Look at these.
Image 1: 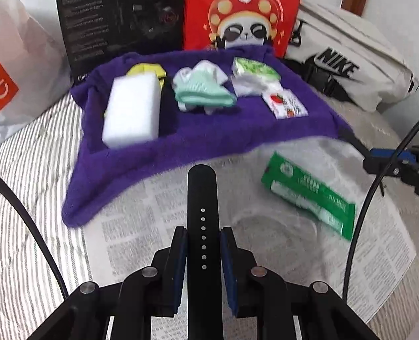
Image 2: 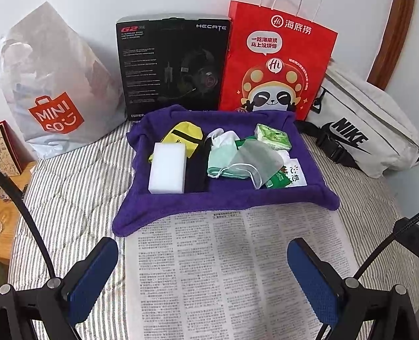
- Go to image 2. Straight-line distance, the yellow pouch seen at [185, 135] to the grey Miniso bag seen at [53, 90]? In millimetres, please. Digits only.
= 252
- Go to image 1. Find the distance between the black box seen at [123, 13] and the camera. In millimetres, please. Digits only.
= 230
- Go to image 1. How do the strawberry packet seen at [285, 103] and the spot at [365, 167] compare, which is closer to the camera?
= spot at [365, 167]
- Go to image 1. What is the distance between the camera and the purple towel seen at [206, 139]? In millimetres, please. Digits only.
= 202
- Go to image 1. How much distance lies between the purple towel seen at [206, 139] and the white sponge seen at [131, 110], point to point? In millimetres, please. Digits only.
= 80
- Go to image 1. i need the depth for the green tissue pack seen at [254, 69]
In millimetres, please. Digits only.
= 308
